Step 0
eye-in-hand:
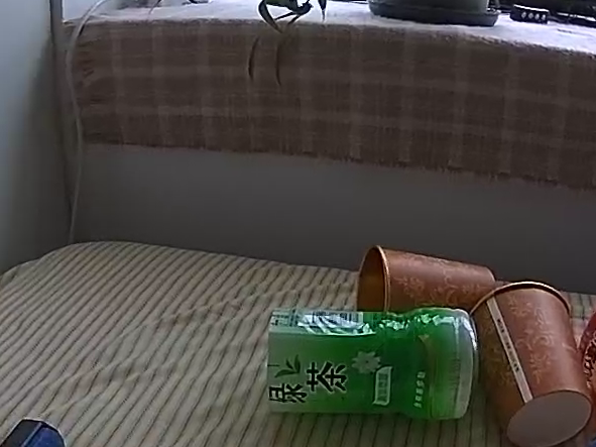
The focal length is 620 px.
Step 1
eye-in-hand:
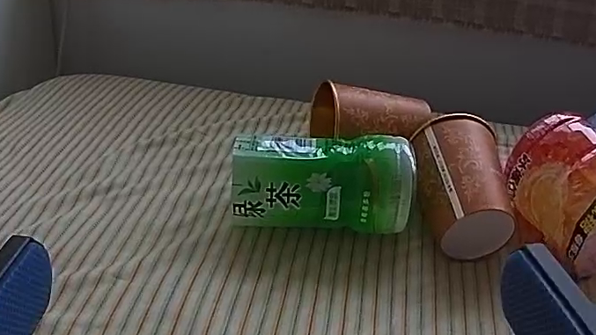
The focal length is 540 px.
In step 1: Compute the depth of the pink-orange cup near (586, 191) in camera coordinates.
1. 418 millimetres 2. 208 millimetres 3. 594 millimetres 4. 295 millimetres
4
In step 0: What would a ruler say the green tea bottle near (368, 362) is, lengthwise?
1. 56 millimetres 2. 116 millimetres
2
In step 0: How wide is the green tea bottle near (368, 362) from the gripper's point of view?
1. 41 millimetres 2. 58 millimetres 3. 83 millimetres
2
